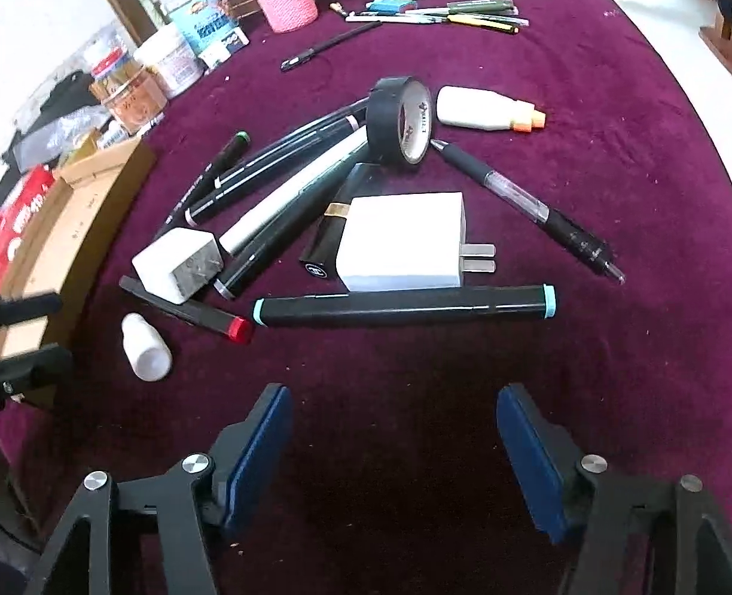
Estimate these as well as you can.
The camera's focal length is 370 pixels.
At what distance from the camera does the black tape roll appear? 18.7 cm
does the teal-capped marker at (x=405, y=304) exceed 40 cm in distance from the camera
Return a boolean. false
